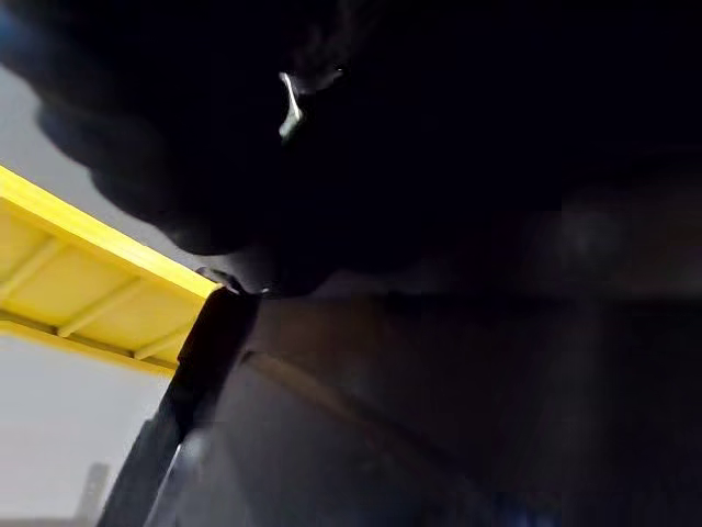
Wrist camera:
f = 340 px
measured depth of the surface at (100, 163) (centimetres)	6
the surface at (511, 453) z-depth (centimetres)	6
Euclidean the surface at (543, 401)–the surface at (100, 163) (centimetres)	9
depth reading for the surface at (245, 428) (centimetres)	12
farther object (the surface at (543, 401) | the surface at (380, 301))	surface at (380, 301)
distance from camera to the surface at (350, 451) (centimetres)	8
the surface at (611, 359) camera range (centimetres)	6
